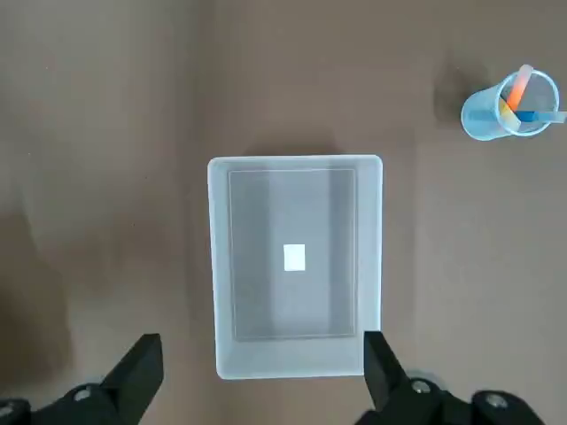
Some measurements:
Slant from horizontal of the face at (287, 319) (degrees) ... 0
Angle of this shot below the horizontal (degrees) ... 84
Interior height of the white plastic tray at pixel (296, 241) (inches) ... 3.5
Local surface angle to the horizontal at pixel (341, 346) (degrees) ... 83
